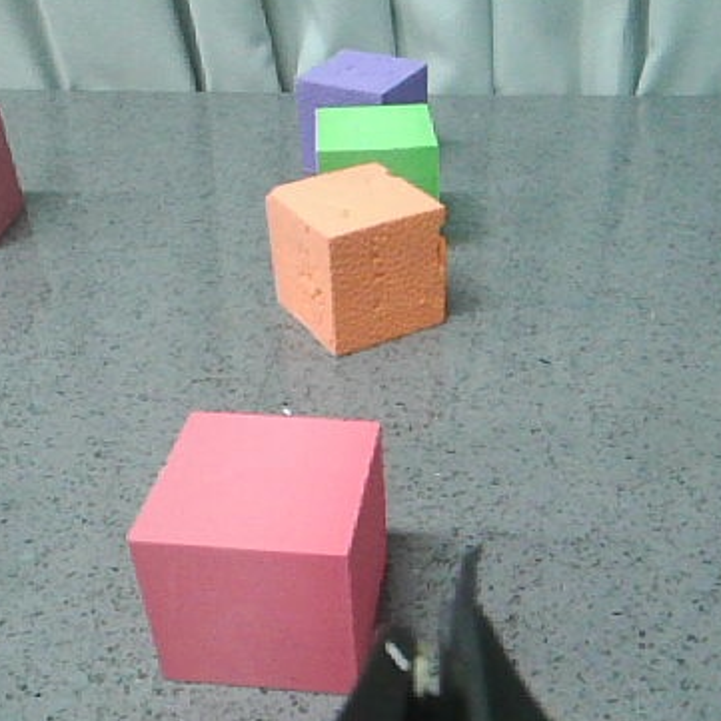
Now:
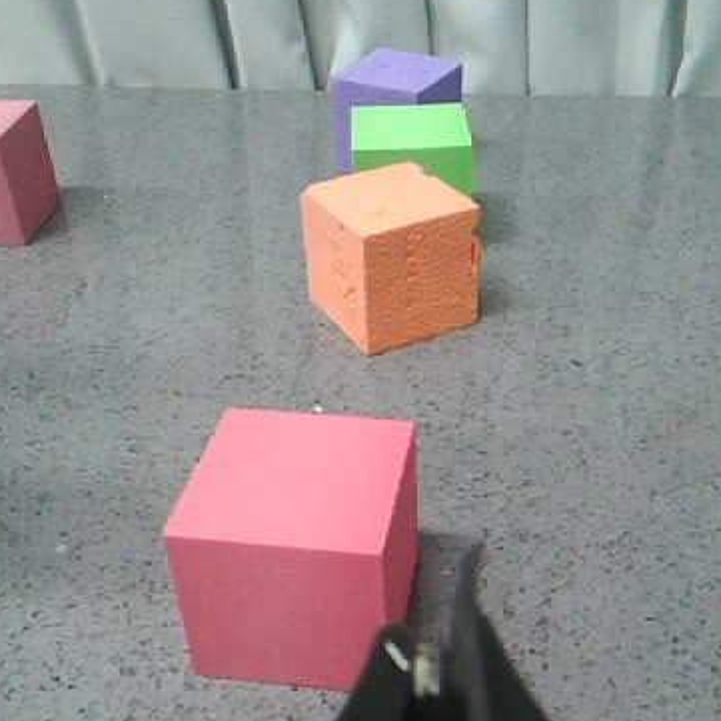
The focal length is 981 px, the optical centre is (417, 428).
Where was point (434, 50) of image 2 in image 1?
[399, 52]
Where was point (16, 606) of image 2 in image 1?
out of view
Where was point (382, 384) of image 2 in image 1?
[350, 385]
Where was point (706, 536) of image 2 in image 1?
[672, 530]
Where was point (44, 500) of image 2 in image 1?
[10, 508]
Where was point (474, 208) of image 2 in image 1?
[440, 208]
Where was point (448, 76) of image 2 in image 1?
[413, 77]
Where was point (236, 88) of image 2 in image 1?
[201, 91]
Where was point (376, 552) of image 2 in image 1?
[343, 553]
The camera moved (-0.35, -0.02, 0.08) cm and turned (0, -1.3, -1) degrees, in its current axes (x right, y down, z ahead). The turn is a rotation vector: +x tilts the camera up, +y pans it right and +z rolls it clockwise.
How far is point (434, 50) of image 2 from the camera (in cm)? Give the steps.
Same point in image 1: (399, 52)
Lens distortion: small
Corrected for the turn = (399, 52) rotated by (0, 1.3, 1) degrees = (428, 52)
Shift in x = 428 - 434 = -6 px, too small to triangulate
Estimated depth ≈ 72.1 cm
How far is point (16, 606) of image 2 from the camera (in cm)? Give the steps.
Same point in image 1: out of view, so can't triangulate
Estimated depth ≈ 33.1 cm
